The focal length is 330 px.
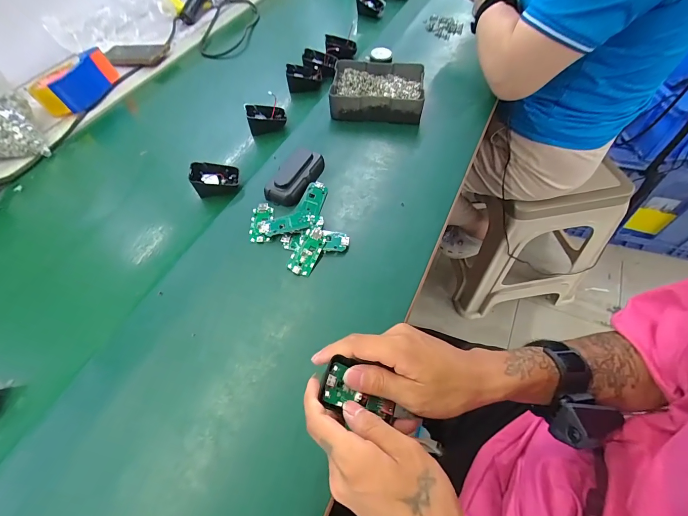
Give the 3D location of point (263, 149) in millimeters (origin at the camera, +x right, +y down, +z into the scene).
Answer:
(-135, -181, 550)

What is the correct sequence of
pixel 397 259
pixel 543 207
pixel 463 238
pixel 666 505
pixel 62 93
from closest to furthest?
pixel 666 505 < pixel 397 259 < pixel 62 93 < pixel 543 207 < pixel 463 238

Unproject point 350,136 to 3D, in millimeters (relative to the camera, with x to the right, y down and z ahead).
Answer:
(12, -208, 565)

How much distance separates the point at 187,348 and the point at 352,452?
0.23 metres

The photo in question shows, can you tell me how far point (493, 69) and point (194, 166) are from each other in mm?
491

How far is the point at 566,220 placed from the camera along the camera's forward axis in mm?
811

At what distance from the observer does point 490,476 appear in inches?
15.52

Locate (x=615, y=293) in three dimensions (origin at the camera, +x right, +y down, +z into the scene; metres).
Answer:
(0.930, 0.120, 1.127)

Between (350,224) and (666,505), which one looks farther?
(350,224)

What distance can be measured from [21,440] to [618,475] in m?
0.59

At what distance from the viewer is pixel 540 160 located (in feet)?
2.22

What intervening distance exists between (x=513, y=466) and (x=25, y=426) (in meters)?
0.54

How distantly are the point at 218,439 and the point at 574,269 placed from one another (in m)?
1.05

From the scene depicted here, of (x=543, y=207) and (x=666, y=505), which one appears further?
(x=543, y=207)

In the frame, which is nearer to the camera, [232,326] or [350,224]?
[232,326]

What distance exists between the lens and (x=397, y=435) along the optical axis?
24.3cm

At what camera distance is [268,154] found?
1.790 feet

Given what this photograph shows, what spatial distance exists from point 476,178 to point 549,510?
2.057ft

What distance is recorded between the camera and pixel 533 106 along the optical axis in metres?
0.63

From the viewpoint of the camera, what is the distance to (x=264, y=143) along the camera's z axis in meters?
0.56

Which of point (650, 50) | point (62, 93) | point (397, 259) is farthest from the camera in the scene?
point (62, 93)

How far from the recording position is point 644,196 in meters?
1.05

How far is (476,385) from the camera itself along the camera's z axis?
0.27m
